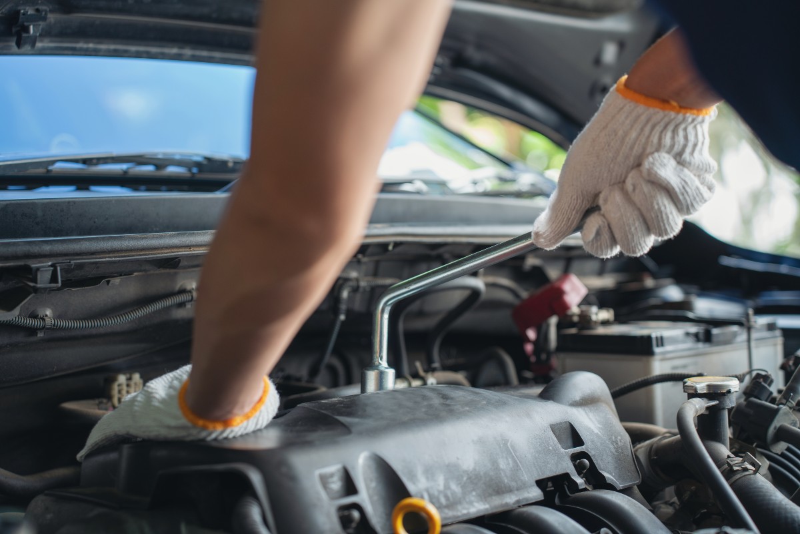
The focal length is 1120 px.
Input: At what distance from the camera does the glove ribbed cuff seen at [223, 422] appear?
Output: I'd estimate 890 mm.
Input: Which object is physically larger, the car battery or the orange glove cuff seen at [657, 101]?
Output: I'd go with the car battery.
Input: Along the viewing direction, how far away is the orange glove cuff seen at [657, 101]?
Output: 985 mm or so.
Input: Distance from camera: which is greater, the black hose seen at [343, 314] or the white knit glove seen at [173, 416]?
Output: The black hose is farther.
